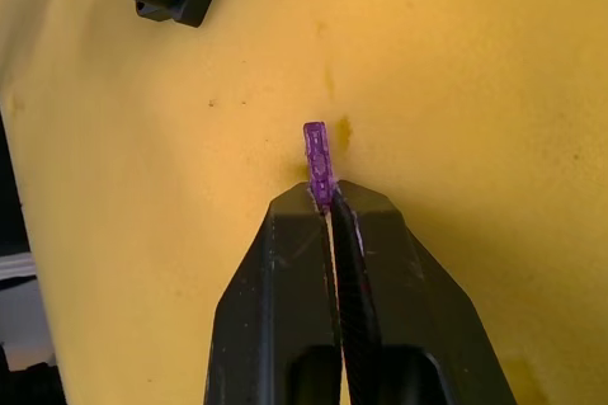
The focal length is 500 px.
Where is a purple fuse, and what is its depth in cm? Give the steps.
Location: (315, 160)
Opposite edges: (314, 122), (326, 212)
Size in the image = sqrt((326 - 314)^2 + (212 - 122)^2) = 91 px
Physical size: about 1.8 cm
Depth = focal length * physical size / size in the image = 500 * 1.8 / 91 = 9.9 cm
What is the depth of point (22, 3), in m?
0.291
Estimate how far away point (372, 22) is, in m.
0.099
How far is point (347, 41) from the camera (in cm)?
10.3
